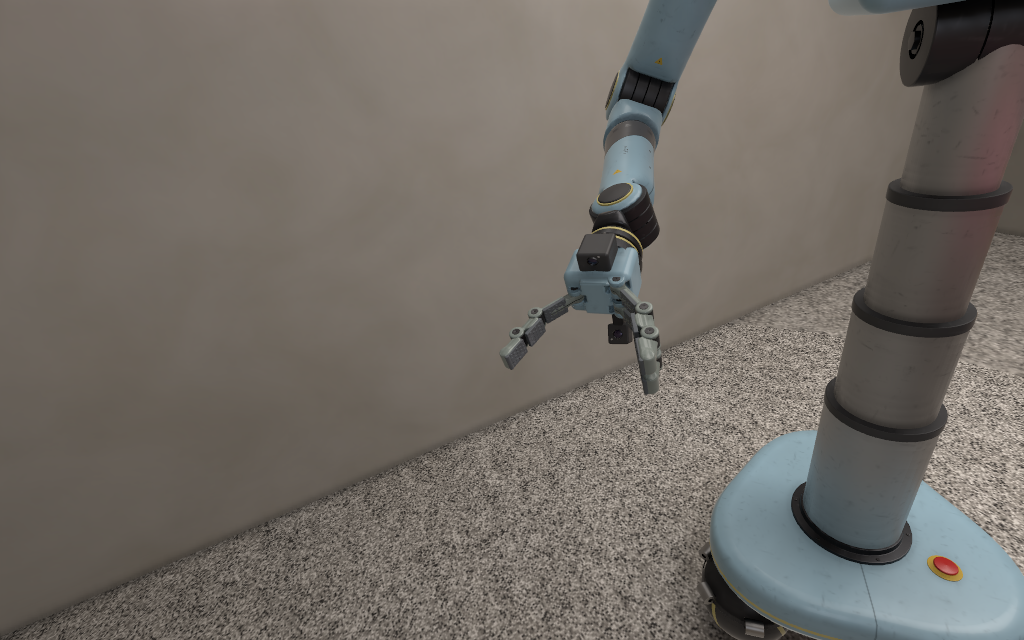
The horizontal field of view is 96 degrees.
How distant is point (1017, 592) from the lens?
0.771 meters

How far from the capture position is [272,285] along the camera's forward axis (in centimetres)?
121.8

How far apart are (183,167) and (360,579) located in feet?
3.694

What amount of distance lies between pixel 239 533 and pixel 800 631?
60.04 inches

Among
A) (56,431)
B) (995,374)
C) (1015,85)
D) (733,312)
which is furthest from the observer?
(733,312)

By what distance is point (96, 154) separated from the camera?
0.974 meters

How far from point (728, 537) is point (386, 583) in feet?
2.871

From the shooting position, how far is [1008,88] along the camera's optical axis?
1.665 feet

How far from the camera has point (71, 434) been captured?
3.796ft

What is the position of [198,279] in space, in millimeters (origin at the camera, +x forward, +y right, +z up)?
(1141, -777, 100)

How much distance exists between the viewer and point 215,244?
1127 mm

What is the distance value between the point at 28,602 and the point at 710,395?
2157 millimetres

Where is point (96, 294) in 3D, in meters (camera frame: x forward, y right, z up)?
(1.067, -0.963, 0.059)

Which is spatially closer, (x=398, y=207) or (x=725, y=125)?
(x=398, y=207)

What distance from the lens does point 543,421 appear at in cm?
169.4

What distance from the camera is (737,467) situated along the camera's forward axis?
1.386 metres

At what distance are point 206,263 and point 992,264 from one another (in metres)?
3.160

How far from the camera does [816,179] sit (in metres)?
1.944

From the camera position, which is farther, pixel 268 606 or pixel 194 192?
pixel 268 606

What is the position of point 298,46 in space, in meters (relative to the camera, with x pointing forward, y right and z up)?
(1.045, -0.484, 0.620)

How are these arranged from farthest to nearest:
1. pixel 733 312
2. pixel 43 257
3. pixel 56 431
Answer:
pixel 733 312 → pixel 56 431 → pixel 43 257

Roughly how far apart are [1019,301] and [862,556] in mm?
1820

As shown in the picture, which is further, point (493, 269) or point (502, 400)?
point (502, 400)
